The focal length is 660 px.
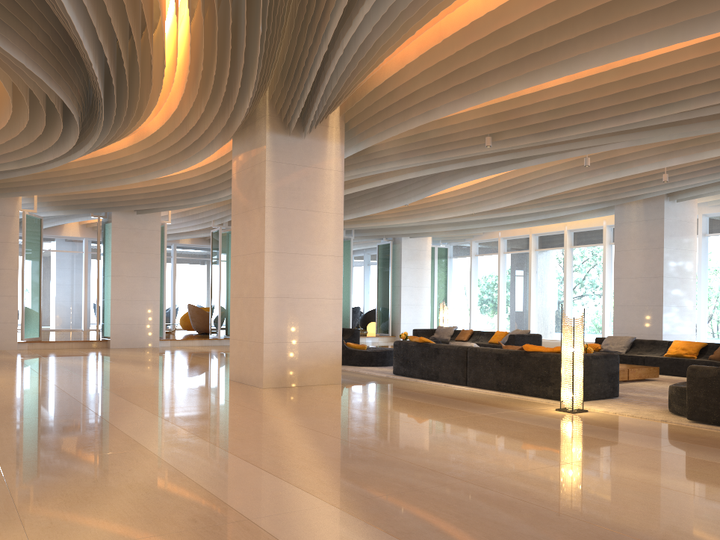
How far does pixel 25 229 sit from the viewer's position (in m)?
16.6

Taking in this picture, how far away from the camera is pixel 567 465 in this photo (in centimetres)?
467

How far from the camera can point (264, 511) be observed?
140 inches

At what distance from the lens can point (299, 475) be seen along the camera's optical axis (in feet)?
14.2

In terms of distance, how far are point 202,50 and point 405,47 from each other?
2356 mm

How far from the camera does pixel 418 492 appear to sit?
3948mm

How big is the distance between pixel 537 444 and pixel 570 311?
14.7m

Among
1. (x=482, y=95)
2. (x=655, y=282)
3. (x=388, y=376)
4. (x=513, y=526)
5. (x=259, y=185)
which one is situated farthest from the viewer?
(x=655, y=282)

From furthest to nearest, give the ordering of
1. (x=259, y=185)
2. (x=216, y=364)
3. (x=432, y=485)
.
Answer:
(x=216, y=364), (x=259, y=185), (x=432, y=485)

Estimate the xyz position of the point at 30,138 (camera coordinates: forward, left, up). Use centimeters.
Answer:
(1072, 519, 206)

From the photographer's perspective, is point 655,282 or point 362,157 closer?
point 362,157

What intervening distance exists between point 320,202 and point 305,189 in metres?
0.30

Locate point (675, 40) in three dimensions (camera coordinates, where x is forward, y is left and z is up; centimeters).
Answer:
(595, -281, 203)

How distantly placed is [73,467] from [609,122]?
24.2 ft

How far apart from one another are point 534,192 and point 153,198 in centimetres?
891

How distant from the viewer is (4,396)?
26.3ft

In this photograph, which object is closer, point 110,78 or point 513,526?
point 513,526

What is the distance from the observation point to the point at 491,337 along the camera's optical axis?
15.8m

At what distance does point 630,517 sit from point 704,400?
3459 mm

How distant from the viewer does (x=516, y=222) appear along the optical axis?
1804 cm

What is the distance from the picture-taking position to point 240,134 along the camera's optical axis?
10.0 metres

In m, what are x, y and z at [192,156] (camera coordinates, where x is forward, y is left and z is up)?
(11.46, 2.84, 1.92)

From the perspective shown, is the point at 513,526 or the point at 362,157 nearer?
the point at 513,526
